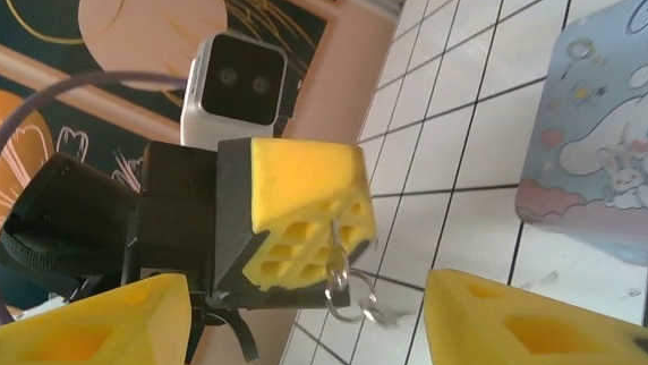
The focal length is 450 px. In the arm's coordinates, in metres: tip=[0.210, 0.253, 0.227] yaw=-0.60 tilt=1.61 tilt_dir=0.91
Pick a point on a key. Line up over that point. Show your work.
Key: pixel (339, 263)
Where the gripper would land: below the picture
Gap right in the picture ≈ -0.024 m
Gap up in the picture ≈ 0.051 m
Picture right, in the arm's axes = (cos(yaw), sin(yaw)) = (cos(-0.60), sin(-0.60)) = (0.825, -0.565)
Picture up, in the arm's axes = (-sin(yaw), cos(yaw)) = (0.565, 0.825)
Move = gap right × picture right + gap up × picture up = -0.024 × (0.825, -0.565) + 0.051 × (0.565, 0.825) = (0.009, 0.056) m
New position = tip + move = (0.210, 0.253) + (0.009, 0.056) = (0.219, 0.309) m
Distance to move = √(0.009² + 0.056²) = 0.057 m
Already lined up (within 0.02 m)? 0.057 ≥ 0.02, so no
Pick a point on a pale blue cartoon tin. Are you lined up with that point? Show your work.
Pale blue cartoon tin: pixel (614, 159)
Where the gripper would land: below the picture
Gap right in the picture ≈ 0.044 m
Gap up in the picture ≈ 0.113 m
Picture right, in the arm's axes = (cos(yaw), sin(yaw)) = (cos(-0.60), sin(-0.60)) = (0.825, -0.565)
Picture up, in the arm's axes = (-sin(yaw), cos(yaw)) = (0.565, 0.825)
Move = gap right × picture right + gap up × picture up = 0.044 × (0.825, -0.565) + 0.113 × (0.565, 0.825) = (0.100, 0.068) m
New position = tip + move = (0.210, 0.253) + (0.100, 0.068) = (0.310, 0.321) m
Distance to move = √(0.100² + 0.068²) = 0.121 m
Lined up (within 0.02 m)? 0.121 ≥ 0.02, so no
